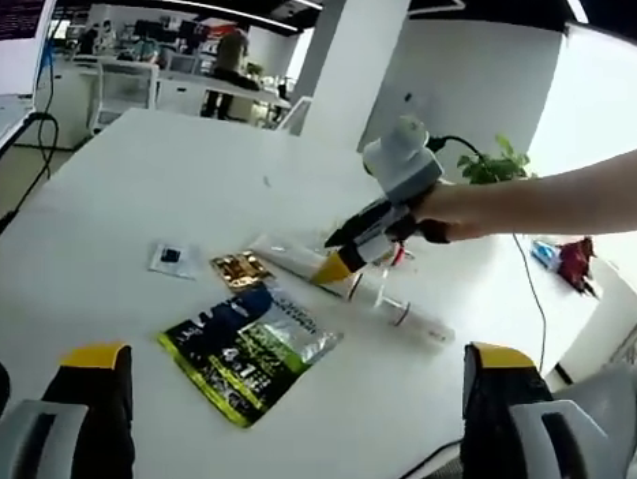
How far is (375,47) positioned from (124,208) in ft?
10.178

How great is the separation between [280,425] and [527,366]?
0.197 metres

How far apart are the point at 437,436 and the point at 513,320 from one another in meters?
0.369

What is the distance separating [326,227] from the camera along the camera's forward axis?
540 millimetres

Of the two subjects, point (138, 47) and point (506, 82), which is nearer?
point (506, 82)

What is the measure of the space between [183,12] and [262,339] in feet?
22.020

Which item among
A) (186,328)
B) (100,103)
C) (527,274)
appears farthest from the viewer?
(100,103)

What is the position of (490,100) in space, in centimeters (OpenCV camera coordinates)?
(177.8, -135.8, 230.2)

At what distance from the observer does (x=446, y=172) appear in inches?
112.00

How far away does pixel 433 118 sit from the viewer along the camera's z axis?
2.937 metres

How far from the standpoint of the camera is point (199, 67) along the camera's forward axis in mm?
3479

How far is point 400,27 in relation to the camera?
2475 millimetres

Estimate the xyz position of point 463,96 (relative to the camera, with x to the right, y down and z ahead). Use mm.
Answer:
(1604, -1509, 2573)

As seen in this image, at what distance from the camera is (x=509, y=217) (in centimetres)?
24.5

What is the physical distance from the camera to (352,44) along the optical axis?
2462 millimetres

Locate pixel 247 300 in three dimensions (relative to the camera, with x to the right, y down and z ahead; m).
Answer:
(-0.079, 0.070, 0.313)

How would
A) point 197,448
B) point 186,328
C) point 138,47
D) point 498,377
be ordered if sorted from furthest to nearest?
point 138,47 → point 186,328 → point 197,448 → point 498,377

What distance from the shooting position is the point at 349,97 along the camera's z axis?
2.821m

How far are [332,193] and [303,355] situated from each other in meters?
0.498

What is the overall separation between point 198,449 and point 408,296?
35.9 cm

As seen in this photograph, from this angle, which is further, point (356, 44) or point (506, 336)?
point (356, 44)

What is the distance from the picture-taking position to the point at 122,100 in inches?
56.70

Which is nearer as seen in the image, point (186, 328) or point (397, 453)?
point (397, 453)
